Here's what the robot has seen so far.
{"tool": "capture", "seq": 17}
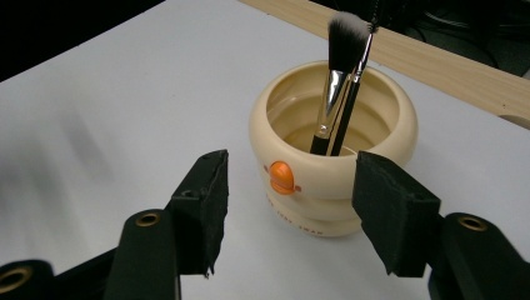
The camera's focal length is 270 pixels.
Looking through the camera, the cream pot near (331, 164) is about 5.6 inches away.
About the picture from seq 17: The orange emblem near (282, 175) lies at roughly 5.8 inches from the camera.
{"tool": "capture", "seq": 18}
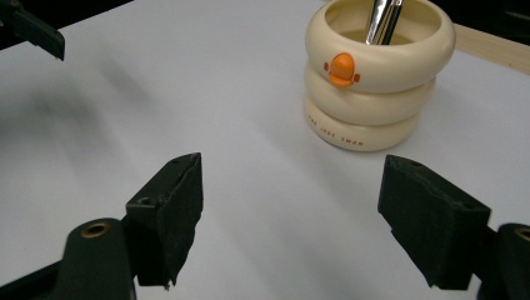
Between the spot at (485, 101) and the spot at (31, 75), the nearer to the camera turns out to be the spot at (485, 101).
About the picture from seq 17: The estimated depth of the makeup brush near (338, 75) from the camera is 6.8 inches.
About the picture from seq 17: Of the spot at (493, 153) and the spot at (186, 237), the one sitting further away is the spot at (493, 153).
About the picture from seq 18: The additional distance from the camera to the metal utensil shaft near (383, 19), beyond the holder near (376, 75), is 1.3 inches.
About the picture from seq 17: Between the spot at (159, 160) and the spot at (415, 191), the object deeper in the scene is the spot at (159, 160).
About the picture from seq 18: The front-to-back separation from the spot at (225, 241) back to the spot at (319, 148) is 1.6 inches.
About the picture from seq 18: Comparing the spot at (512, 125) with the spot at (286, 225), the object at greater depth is the spot at (512, 125).
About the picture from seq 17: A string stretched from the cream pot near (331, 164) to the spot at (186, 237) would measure 3.6 inches.
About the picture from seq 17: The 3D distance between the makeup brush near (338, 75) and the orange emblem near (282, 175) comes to 3.0 inches.
